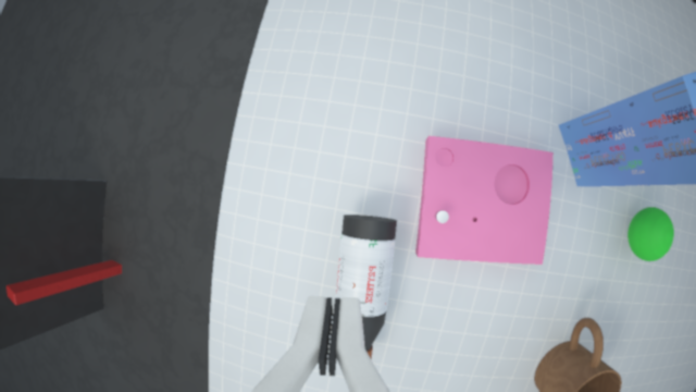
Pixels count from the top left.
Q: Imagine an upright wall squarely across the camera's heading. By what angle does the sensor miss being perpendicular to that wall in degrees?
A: roughly 6 deg
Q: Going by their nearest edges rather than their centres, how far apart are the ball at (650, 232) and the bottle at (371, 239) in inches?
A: roughly 9.8 inches
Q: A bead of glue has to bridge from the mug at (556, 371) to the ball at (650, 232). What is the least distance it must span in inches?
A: roughly 3.3 inches
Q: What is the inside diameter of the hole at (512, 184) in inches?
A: roughly 1.4 inches
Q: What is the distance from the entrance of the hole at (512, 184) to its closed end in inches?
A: roughly 0.2 inches
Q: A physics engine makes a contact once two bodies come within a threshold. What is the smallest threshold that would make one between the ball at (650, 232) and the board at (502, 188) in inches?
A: roughly 4.3 inches
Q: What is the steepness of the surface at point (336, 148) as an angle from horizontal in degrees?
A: roughly 0 deg
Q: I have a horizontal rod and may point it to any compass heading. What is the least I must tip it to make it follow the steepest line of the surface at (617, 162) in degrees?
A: roughly 90 deg
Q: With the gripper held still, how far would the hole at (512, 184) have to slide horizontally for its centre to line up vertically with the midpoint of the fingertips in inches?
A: roughly 5.7 inches
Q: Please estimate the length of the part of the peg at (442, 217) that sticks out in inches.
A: roughly 0.4 inches
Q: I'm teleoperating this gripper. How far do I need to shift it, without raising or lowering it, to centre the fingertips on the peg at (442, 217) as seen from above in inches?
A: roughly 2.9 inches
